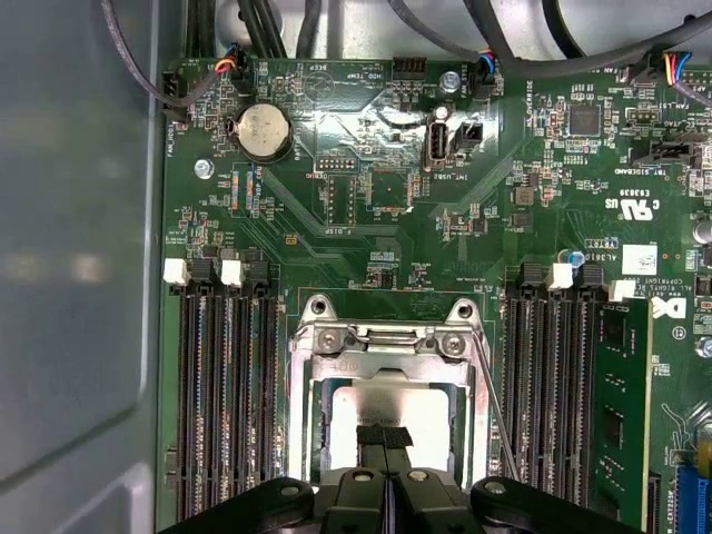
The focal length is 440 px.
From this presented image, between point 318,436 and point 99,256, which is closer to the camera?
point 99,256

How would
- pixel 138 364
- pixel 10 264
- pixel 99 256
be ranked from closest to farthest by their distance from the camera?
pixel 10 264 < pixel 99 256 < pixel 138 364

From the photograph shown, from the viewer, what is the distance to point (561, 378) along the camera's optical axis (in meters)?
0.16

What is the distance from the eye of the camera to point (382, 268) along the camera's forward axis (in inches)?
6.68

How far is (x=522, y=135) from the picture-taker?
0.17 meters

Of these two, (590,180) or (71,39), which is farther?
(590,180)

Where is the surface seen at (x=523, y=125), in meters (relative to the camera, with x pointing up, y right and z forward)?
(0.057, 0.064, 0.168)

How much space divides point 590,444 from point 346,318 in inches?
4.04

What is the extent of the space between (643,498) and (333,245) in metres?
0.13

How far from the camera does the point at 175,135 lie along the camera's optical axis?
0.17 metres

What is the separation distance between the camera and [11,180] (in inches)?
4.06

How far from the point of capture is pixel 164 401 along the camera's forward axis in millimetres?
170

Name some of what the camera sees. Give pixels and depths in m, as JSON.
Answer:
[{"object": "pale silver square cpu", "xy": [431, 418], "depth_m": 0.160}, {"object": "thin silvery cpu cover", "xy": [383, 362], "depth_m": 0.163}]

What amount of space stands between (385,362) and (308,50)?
13.2 centimetres

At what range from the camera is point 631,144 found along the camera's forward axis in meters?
0.17

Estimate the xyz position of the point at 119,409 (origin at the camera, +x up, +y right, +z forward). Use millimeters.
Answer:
(-47, -81, 150)

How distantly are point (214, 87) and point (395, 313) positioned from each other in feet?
0.37

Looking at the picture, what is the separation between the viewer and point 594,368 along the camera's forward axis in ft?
0.53
